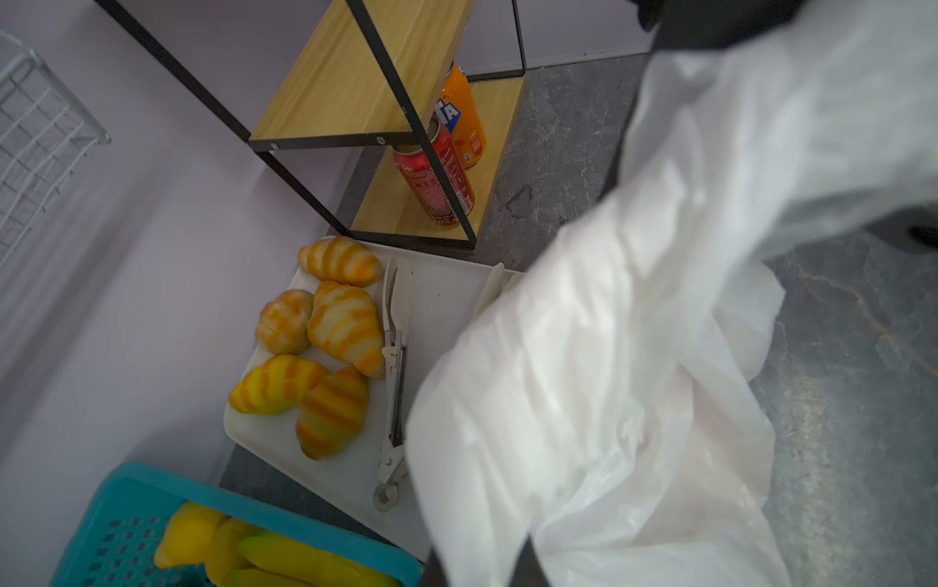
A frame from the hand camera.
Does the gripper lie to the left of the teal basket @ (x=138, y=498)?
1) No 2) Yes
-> 1
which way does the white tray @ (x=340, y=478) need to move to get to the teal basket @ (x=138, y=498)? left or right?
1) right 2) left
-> 2
